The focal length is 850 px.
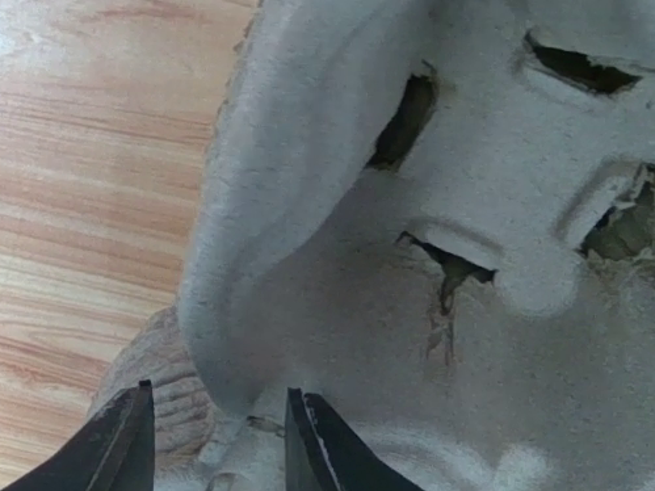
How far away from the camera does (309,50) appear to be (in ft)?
0.370

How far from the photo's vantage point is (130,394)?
13.6cm

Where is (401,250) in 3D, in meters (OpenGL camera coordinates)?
(0.015, -0.001, -0.179)

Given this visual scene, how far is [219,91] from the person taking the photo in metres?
0.225

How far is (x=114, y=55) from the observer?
0.220m

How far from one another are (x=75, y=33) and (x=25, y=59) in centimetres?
1.6

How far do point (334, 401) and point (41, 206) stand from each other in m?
0.130

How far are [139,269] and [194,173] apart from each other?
3.7 cm

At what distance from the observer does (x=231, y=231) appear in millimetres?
125

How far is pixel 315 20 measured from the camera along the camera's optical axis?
11.1cm

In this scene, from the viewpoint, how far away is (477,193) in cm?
17.6

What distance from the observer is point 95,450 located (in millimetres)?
106

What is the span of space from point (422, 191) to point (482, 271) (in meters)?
0.020

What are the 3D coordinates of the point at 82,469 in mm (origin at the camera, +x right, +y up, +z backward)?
(-30, -27, -99)

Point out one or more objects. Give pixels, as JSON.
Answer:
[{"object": "top pulp carrier", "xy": [613, 234]}]
